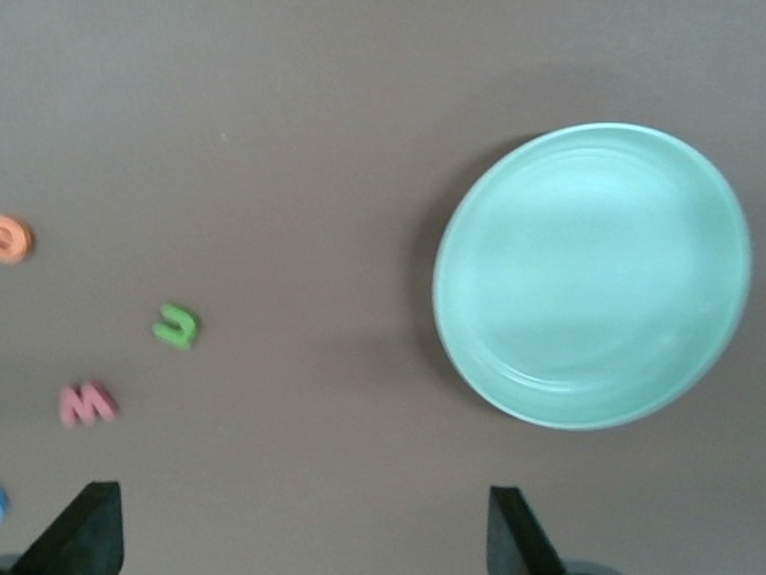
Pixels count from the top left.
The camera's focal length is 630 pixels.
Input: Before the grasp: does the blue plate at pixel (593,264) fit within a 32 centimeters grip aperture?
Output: yes
